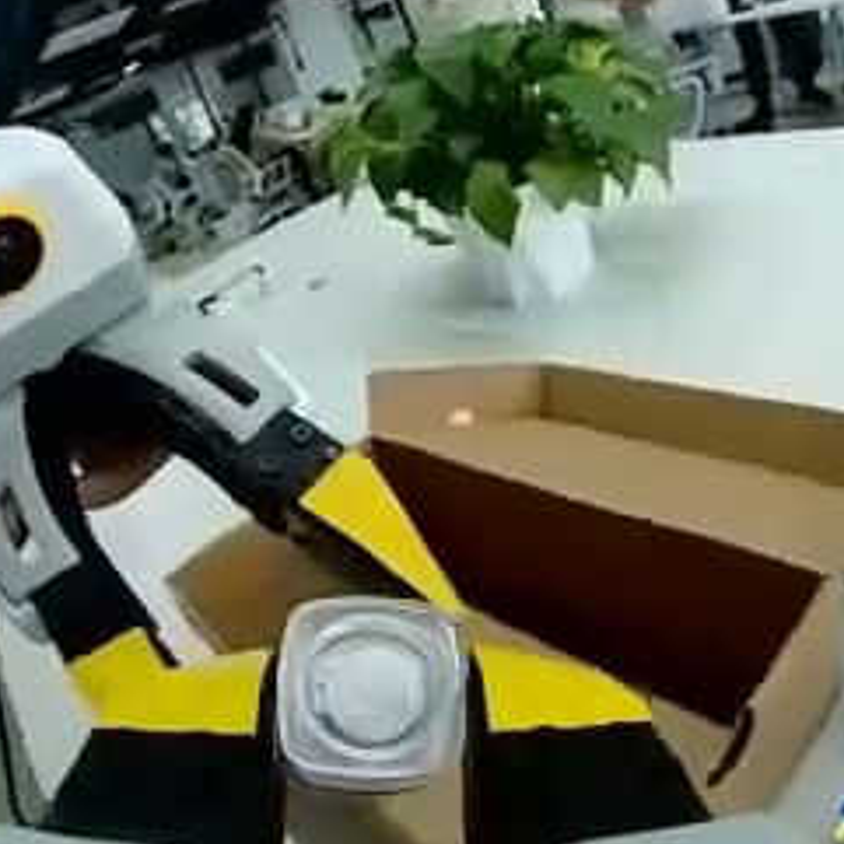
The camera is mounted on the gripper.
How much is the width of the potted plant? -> 249 millimeters
